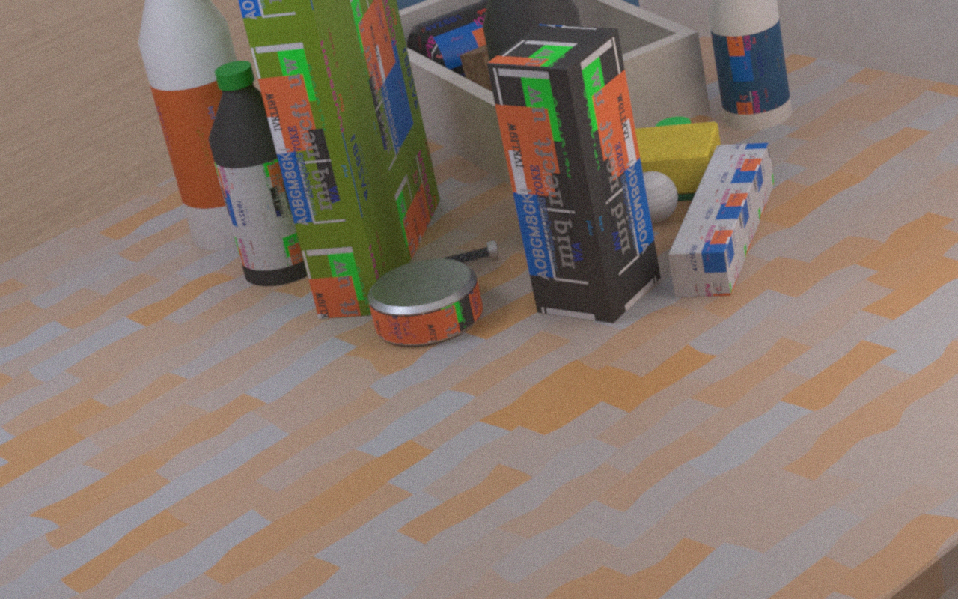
### quick q: the can at [425, 302] under 2.2 m from the cam? (Y/N)
Y

### depth of the bolt at [477, 254]
Reply in plain English.
It's 1.83 m away.

### Say whether the box at [721, 221] is located less than 3.8 m from the camera that shot this. (Y/N)
Y

### I want to know how far the spot at pixel [641, 131] is from the camera. Reply in plain English.
1.91 m from the camera.

### Which of the spot at pixel [199, 248] and the spot at pixel [632, 222] is at the front, depth-wise? Reply in plain English.
The spot at pixel [632, 222], I think.

### Find the distance between the box at [721, 221] and the bolt at [477, 254]. Reply in plain English.
Approximately 0.21 m.

